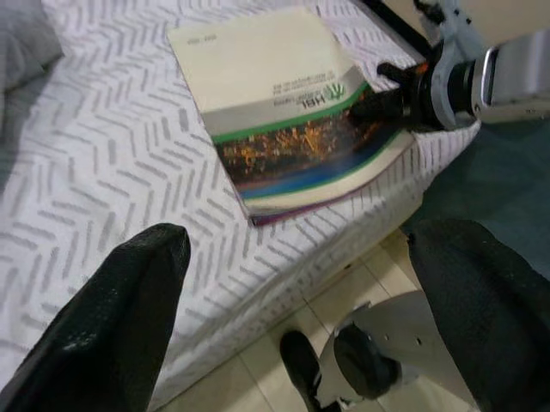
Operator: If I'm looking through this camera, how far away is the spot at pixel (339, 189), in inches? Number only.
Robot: 14.1
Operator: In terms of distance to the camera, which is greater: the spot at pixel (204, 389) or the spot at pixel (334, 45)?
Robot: spot at pixel (204, 389)
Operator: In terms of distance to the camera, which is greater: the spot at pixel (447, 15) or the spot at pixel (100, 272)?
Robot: spot at pixel (447, 15)
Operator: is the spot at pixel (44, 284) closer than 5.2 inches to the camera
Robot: no
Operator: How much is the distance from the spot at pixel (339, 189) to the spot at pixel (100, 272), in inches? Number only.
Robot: 12.1
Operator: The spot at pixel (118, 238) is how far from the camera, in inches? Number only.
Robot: 11.0
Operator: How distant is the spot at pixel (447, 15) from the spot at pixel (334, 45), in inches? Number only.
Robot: 7.6
